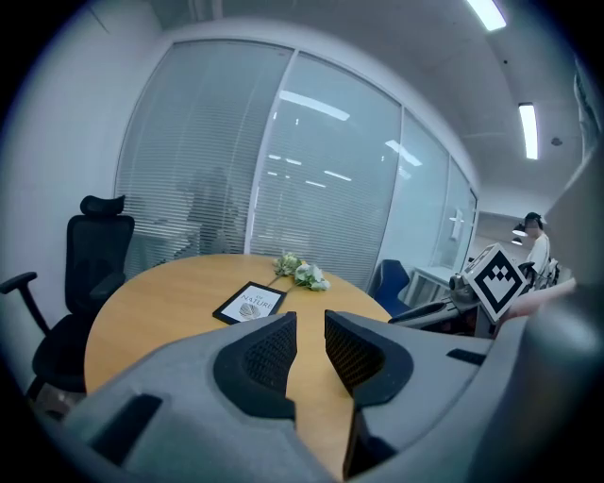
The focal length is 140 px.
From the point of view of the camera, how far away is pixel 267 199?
85.0cm

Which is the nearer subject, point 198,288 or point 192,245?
point 198,288

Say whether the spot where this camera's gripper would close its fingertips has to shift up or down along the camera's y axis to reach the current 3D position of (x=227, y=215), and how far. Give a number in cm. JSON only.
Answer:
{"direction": "up", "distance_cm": 22.1}

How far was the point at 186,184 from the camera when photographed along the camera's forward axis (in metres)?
0.692

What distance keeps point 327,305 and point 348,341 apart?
0.481m

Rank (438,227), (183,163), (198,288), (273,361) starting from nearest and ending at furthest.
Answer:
(273,361) < (198,288) < (183,163) < (438,227)

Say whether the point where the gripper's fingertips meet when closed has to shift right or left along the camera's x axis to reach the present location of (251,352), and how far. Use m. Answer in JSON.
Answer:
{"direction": "left", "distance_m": 0.035}

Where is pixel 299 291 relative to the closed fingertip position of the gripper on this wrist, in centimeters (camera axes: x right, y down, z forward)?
(-3.2, 15.1, 45.9)

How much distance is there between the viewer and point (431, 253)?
1.522m

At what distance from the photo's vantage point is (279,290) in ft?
1.806

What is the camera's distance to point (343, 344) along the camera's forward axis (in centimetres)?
7.4

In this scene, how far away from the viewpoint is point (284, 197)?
87.7 cm

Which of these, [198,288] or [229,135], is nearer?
[198,288]

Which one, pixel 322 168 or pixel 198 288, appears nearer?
pixel 198 288

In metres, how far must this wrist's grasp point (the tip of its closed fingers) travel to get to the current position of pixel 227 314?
0.347

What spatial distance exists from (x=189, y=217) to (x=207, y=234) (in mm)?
160

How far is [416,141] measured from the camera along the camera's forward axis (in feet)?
3.545

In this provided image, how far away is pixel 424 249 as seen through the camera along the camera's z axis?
143.8 centimetres

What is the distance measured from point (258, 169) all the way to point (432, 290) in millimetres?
2792

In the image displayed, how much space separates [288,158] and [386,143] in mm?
878

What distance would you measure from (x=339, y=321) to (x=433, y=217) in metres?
2.038

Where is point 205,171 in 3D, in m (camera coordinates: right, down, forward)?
(-0.610, -0.435, 0.710)

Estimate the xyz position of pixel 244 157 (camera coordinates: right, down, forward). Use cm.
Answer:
(-37.1, -52.5, 76.0)

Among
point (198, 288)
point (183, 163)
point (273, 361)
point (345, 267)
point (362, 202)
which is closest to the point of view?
point (273, 361)

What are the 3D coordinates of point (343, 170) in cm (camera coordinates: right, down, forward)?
(26.8, -51.8, 94.0)

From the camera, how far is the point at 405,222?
1227mm

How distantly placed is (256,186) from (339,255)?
30.32 inches
